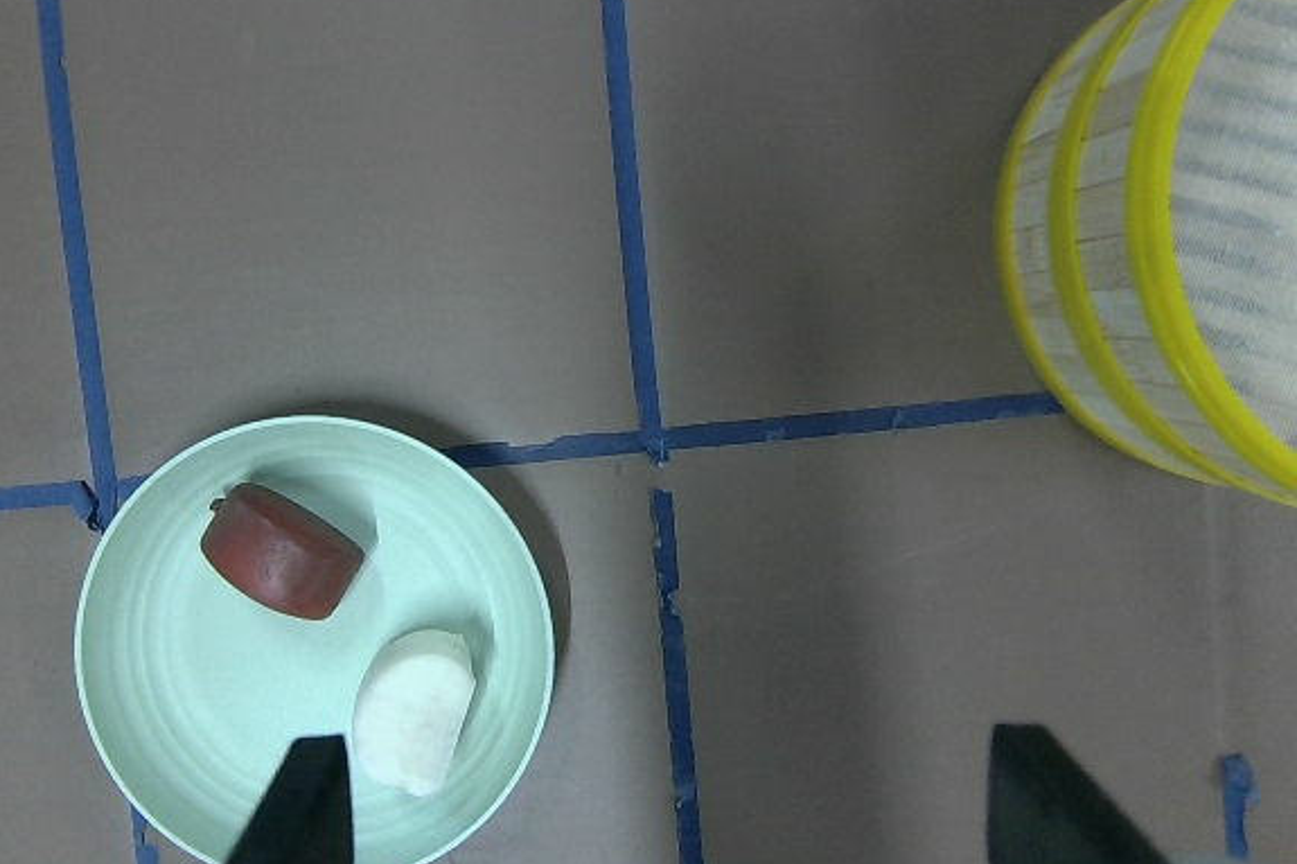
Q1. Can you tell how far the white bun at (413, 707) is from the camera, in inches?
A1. 16.5 inches.

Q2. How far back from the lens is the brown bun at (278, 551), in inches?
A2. 16.4 inches.

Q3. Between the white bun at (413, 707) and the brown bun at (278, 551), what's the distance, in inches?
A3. 3.3 inches.

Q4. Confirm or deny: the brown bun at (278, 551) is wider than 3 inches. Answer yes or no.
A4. No.

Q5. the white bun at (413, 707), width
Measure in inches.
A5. 1.7 inches.

